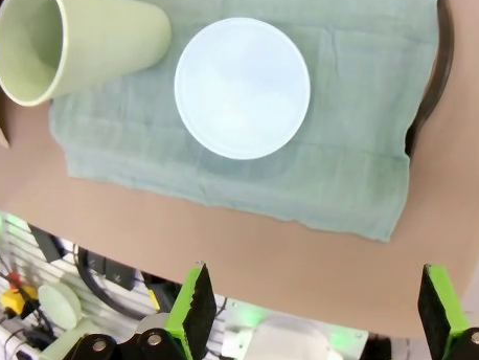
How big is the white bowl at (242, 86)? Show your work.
True size ≈ 12.8 cm
Opposite edges: (242, 18), (242, 158)
Size in pixels = 158 − 18 = 140 px
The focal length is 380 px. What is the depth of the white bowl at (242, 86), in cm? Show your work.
Depth = focal length × true size ÷ size in pixels = 380 × 12.8 ÷ 140 = 34.7 cm
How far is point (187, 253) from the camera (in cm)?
45.4
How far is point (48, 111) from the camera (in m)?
0.438
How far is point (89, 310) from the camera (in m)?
0.690
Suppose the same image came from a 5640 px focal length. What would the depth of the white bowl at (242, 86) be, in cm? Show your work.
Depth = focal length × true size ÷ size in pixels = 5640 × 12.8 ÷ 140 = 515.7 cm
